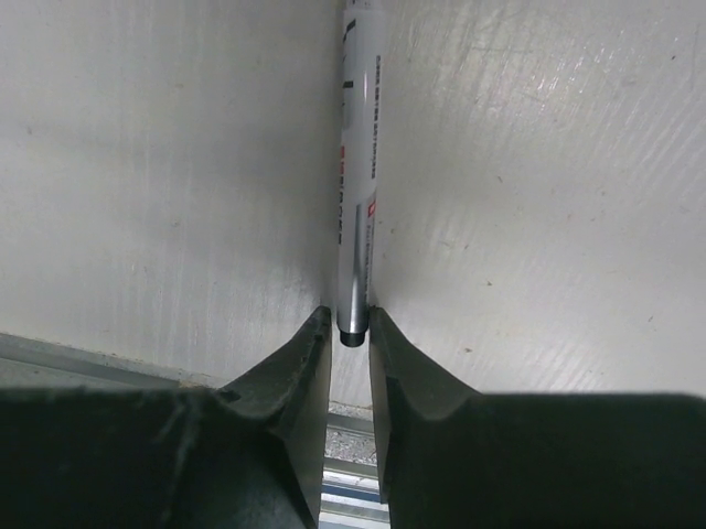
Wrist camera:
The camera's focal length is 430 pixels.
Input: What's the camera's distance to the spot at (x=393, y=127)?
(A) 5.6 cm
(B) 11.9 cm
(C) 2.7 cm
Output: B
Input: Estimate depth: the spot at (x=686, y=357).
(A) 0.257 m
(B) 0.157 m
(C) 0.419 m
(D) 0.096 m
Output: B
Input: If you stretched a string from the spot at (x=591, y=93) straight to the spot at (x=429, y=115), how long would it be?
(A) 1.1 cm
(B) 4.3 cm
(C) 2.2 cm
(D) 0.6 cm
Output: B
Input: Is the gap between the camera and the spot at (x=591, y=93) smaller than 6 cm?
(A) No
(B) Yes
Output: A
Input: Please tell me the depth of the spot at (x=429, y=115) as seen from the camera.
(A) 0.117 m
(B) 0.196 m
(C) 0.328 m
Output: A
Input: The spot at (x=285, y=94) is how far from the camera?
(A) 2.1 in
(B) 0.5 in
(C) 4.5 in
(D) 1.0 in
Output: C
